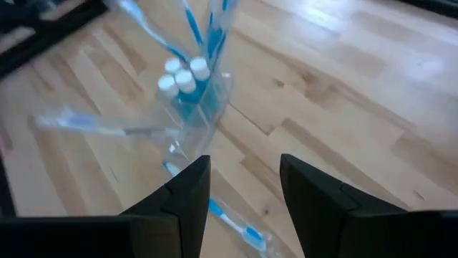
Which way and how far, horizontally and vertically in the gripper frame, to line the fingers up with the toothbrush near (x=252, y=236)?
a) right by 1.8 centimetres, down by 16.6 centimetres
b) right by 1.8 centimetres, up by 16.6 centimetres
a
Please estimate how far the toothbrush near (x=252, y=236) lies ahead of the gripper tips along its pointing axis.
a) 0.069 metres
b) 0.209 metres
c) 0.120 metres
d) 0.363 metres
c
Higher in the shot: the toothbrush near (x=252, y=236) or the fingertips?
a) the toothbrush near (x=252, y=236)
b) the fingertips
b
